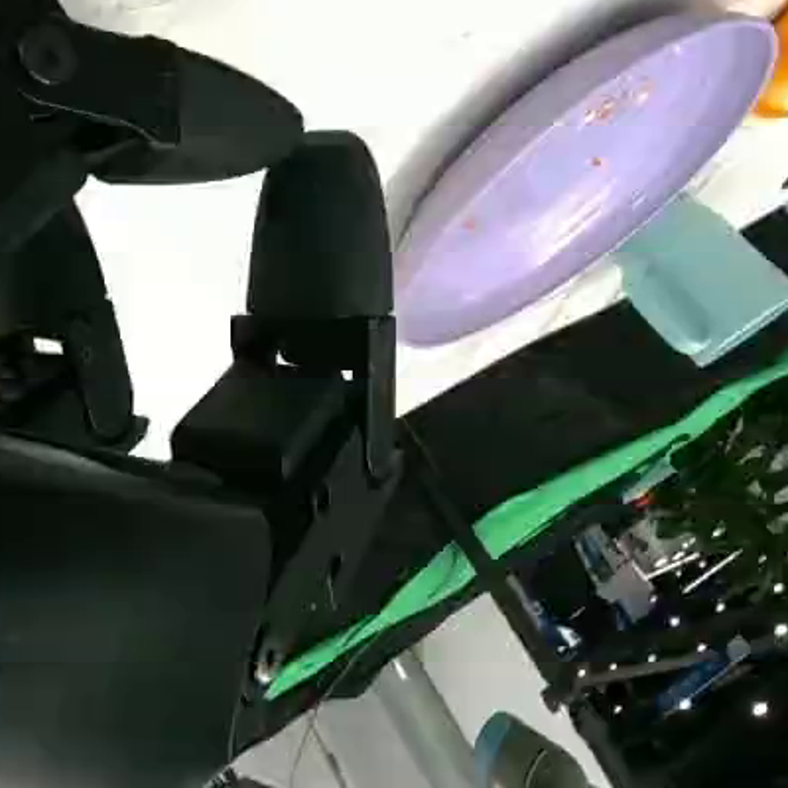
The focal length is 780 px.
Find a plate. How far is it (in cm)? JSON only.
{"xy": [582, 168], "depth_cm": 36.7}
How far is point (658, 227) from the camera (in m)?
0.499
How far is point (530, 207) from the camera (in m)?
0.377
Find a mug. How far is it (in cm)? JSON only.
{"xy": [710, 282], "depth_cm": 47.7}
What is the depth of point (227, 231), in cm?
25.7
